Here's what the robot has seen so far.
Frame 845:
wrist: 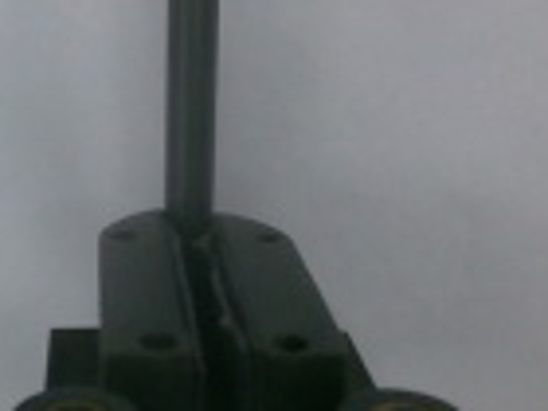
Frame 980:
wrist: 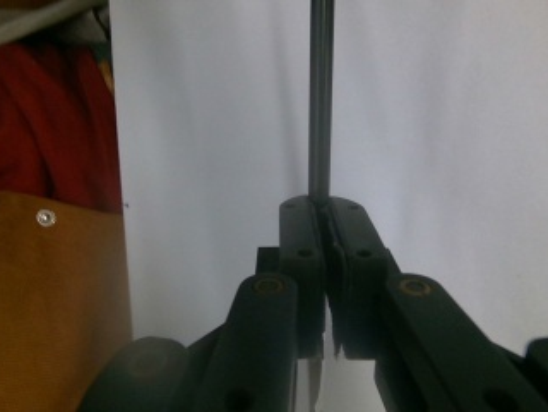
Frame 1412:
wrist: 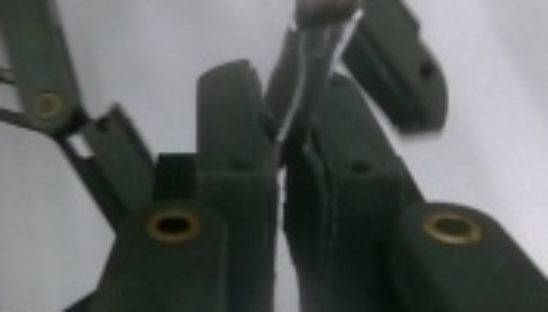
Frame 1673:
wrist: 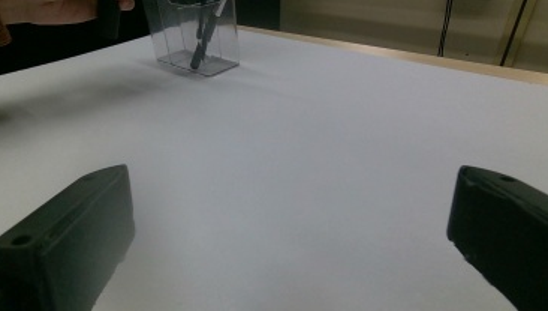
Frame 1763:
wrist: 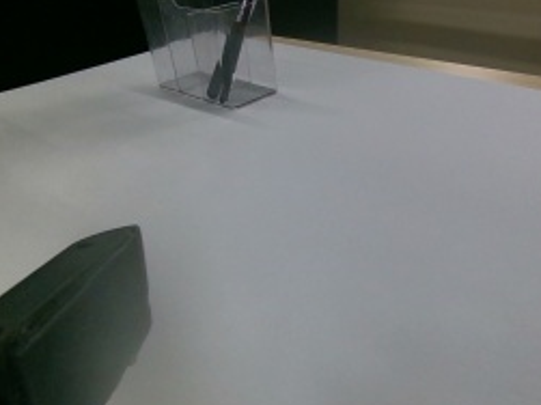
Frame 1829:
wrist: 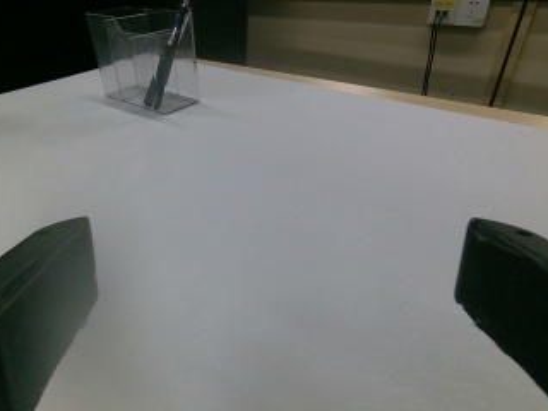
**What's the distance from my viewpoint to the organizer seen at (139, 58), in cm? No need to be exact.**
39 cm.

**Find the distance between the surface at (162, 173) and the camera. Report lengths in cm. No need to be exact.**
31 cm.

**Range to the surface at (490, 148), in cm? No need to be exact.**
34 cm.

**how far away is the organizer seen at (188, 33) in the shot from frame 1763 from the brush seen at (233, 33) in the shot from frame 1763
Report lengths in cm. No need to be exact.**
4 cm.

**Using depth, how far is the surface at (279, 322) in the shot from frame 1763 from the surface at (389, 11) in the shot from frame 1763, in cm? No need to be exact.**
162 cm.

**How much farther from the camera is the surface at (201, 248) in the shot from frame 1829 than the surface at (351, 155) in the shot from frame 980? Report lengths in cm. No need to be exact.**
6 cm.

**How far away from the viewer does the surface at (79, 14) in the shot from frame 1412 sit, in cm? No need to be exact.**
28 cm.

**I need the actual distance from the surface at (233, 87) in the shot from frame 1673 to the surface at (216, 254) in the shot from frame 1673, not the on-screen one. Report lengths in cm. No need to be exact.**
24 cm.

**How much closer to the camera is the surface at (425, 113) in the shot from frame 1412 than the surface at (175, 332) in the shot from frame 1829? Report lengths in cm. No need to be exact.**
4 cm.

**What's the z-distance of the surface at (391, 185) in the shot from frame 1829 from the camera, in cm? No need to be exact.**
29 cm.

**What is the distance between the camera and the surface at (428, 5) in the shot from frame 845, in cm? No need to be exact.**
12 cm.

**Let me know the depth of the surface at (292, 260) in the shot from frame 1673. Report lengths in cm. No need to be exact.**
18 cm.

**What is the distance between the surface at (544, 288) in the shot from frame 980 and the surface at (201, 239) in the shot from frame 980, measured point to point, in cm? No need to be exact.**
15 cm.

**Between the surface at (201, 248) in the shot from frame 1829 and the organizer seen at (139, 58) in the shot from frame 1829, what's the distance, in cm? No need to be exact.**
27 cm.

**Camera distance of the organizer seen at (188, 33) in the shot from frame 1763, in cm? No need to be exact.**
43 cm.

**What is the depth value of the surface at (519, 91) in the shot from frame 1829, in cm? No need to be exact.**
131 cm.

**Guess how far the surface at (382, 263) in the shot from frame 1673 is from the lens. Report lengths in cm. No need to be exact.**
18 cm.

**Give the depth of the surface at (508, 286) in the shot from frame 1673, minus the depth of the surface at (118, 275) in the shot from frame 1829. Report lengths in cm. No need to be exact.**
-13 cm.

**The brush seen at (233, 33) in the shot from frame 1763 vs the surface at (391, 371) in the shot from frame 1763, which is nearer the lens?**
The surface at (391, 371) in the shot from frame 1763.

